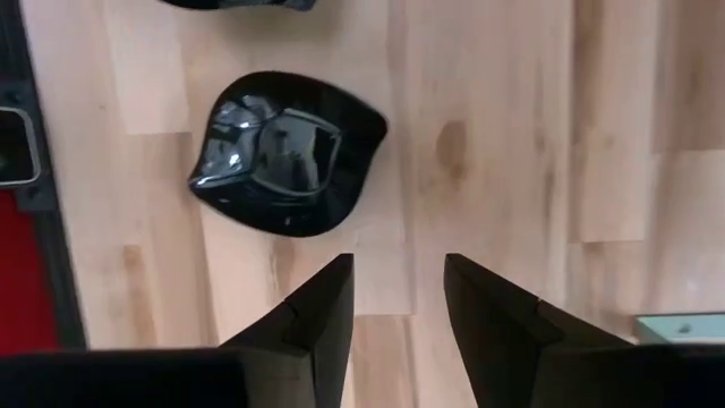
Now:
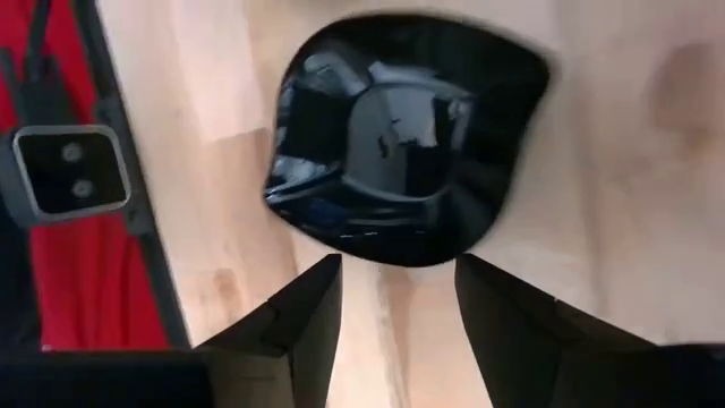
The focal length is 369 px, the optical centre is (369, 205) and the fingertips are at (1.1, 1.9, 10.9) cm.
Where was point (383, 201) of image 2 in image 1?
[280, 193]
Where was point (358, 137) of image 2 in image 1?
[266, 149]
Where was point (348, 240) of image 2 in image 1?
[255, 217]
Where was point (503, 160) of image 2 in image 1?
[359, 173]
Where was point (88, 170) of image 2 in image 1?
[4, 146]
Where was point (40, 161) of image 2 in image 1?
out of view
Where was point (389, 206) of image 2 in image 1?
[283, 197]
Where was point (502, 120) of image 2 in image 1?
[356, 148]
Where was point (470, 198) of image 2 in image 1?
[337, 195]
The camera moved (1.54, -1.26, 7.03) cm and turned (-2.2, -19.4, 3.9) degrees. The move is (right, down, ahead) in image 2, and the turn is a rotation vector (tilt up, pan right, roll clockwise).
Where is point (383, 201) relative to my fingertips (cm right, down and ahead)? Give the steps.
In image 1: (280, 193)
Lens distortion: small
Without the rotation = (280, 193) rotated by (2.2, 19.4, -3.9) degrees = (406, 181)
Parallax in x = 406 - 383 = 23 px
Pixels from centre = 406 - 369 = 37 px
Depth = (focal length * move right - pixels from centre * move ahead) / parallax = (369 * 1.54 - 37 * 7.03) / 23 = (568.26 - 260.11) / 23 = 308.15 / 23 = 13.4 cm
Right of the camera = (x - centre x) * depth / focal length = (383 - 369) * 13.4 / 369 = 0.5 cm
Down from the camera = (y - centre y) * depth / focal length = (201 - 205) * 13.4 / 369 = -0.1 cm
Offset = (right, down, depth) - fingertips = (0.5, -0.1, 13.4) - (1.1, 1.9, 10.9) = (-0.6, -2.0, 2.5) cm
Between the fingers? no
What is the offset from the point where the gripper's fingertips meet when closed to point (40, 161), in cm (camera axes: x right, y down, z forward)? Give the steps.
In image 1: out of view, so can't triangulate
Depth: about 17.0 cm
Right of the camera: about -15.4 cm
Down from the camera: about -2.0 cm
Offset = (right, down, depth) - fingertips = (-15.4, -2.0, 17.0) - (1.1, 1.9, 10.9) = (-16.5, -3.9, 6.1) cm
Between the fingers? no
